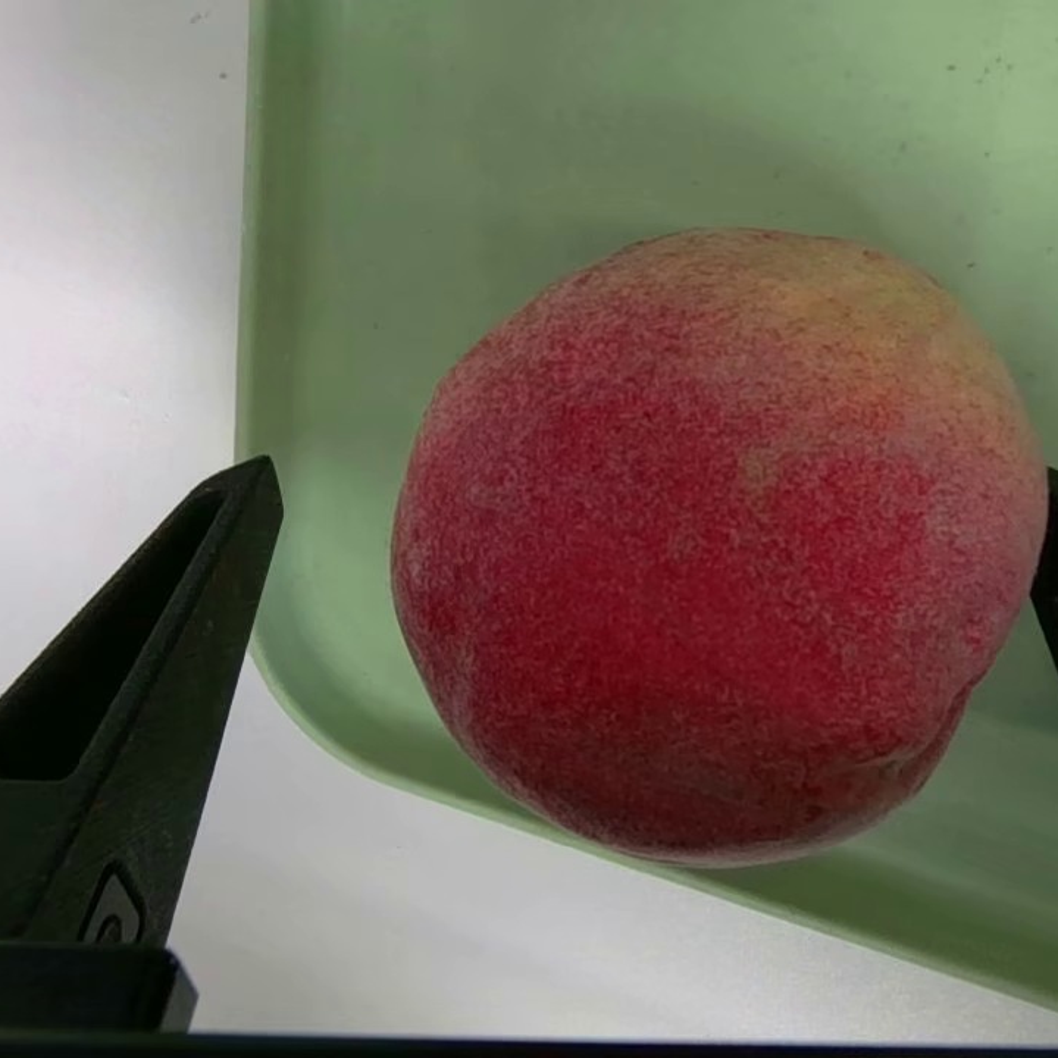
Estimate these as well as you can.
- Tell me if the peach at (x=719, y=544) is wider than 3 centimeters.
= Yep.
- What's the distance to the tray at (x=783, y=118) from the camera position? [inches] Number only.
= 5.0
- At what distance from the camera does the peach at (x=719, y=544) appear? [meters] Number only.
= 0.079
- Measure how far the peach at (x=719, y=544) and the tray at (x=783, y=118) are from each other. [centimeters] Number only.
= 7.7
